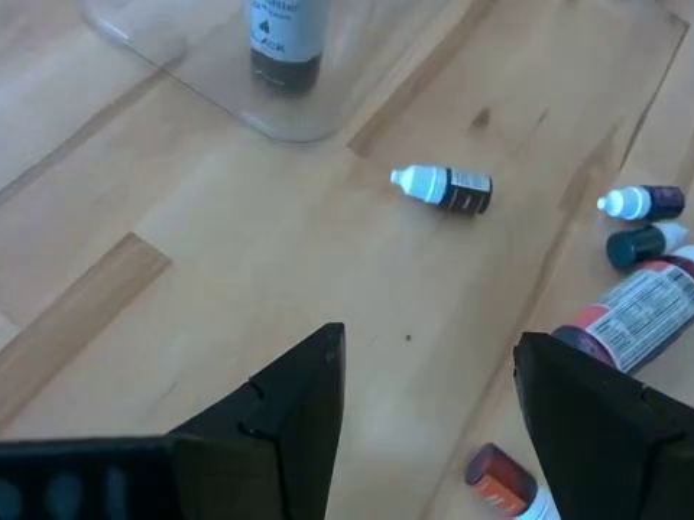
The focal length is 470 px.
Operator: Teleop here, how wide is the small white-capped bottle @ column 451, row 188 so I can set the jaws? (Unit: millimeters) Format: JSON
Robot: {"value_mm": 18}
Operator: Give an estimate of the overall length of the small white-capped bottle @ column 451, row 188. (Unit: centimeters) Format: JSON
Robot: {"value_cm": 4.8}
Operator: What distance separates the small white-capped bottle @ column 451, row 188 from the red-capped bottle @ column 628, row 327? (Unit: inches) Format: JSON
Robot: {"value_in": 3.9}
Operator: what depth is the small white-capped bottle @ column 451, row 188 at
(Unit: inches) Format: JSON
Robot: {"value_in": 8.8}
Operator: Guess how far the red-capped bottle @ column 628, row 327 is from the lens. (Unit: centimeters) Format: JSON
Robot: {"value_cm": 20.0}
